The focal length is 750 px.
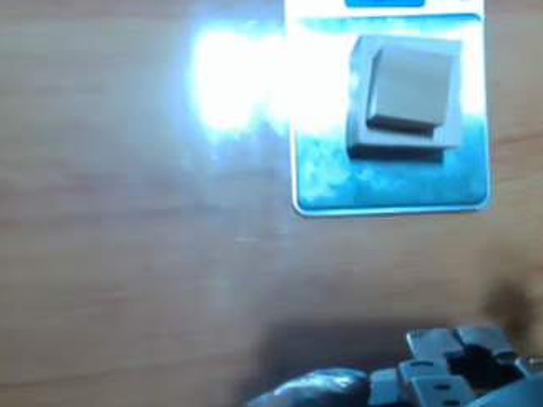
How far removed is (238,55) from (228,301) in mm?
131

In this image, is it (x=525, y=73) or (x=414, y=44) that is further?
(x=525, y=73)

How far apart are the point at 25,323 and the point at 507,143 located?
273 millimetres

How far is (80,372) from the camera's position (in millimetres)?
405

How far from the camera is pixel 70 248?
40.5 centimetres

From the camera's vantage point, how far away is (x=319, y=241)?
404 millimetres

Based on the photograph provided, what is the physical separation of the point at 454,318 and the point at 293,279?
9.0cm

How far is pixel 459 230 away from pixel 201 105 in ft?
0.51

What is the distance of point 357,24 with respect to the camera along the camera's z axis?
39.0cm

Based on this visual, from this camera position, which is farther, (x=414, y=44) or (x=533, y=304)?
(x=533, y=304)

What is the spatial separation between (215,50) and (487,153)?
0.511 ft

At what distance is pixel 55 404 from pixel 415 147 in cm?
22.9

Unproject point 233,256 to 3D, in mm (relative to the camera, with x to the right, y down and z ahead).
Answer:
(-20, 28, 404)

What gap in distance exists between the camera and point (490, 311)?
15.91 inches

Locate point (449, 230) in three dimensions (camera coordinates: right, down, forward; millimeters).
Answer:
(97, 15, 404)

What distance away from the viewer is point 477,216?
0.40 m

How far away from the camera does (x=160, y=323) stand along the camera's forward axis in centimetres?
40.5

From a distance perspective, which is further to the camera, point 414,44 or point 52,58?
point 52,58

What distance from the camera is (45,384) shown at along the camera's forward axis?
15.95 inches

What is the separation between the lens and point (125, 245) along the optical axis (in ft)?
1.33

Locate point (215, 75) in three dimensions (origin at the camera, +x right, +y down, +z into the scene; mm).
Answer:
(-30, -68, 403)
